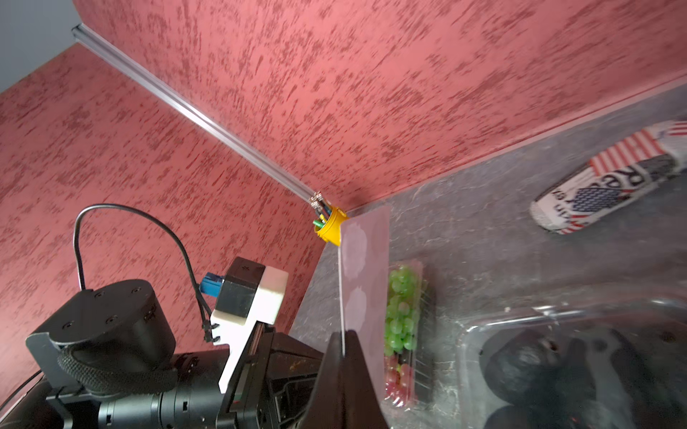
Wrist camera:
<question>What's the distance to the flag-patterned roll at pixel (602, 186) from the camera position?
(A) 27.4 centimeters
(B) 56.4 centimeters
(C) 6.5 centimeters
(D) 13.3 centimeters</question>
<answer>A</answer>
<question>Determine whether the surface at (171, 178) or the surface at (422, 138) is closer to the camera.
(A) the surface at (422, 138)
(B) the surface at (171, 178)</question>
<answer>A</answer>
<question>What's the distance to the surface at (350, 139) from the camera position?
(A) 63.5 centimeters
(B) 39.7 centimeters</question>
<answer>A</answer>
